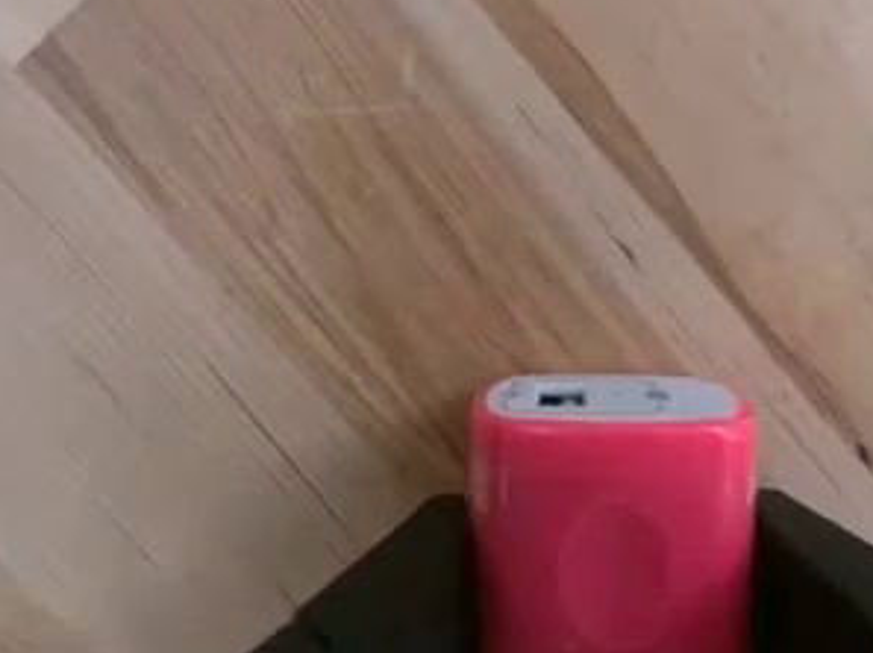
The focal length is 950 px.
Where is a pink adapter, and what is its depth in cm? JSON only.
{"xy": [612, 454], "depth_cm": 8.9}
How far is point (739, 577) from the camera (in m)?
0.09
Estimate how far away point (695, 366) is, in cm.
11.7
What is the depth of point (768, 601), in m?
0.09
